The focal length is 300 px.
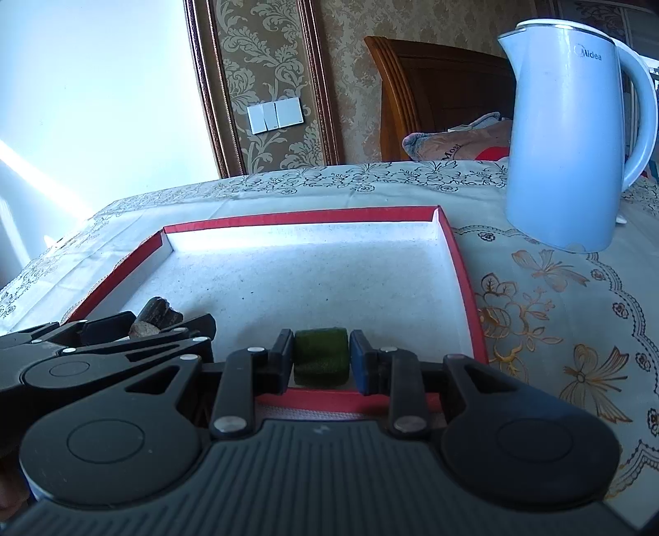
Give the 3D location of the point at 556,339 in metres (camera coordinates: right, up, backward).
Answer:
(0.160, -0.053, -0.157)

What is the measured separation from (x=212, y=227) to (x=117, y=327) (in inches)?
6.58

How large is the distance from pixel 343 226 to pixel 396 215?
5.3cm

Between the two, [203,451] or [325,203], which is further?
[325,203]

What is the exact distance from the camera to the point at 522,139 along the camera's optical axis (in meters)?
0.248

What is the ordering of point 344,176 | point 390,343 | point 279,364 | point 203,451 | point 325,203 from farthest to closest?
point 344,176 → point 325,203 → point 390,343 → point 279,364 → point 203,451

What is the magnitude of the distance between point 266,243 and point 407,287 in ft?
0.514

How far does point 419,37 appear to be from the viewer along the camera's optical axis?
41.17 inches

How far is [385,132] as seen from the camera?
3.587 feet

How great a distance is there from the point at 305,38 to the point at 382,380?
104.5cm

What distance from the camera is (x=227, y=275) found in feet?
0.943

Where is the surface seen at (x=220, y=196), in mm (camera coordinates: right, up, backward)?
(-176, 113, -517)

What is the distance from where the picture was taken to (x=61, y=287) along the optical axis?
0.334 metres

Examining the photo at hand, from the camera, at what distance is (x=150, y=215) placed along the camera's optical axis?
0.505 m

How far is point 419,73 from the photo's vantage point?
1008mm

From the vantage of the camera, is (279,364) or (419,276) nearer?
(279,364)

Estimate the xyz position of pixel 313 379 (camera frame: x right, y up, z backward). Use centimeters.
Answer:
(-0.3, -5.2, -12.7)

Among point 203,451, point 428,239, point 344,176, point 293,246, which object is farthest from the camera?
point 344,176

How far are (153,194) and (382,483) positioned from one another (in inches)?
29.87

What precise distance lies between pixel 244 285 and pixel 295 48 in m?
0.883

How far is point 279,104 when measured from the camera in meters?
0.863

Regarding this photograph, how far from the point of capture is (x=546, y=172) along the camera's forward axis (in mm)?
231

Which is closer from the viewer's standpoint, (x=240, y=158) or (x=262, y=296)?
(x=262, y=296)
